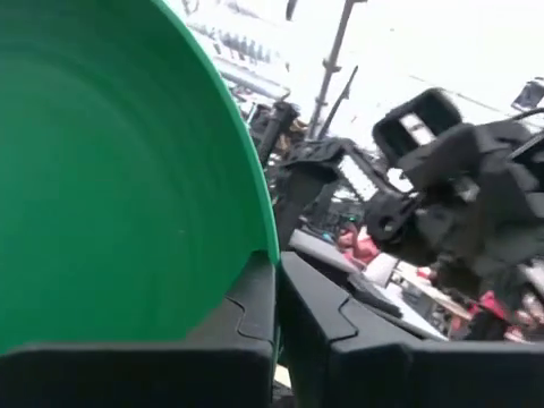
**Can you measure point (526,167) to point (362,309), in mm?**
259

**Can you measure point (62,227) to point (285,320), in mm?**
96

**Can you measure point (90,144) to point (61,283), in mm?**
55

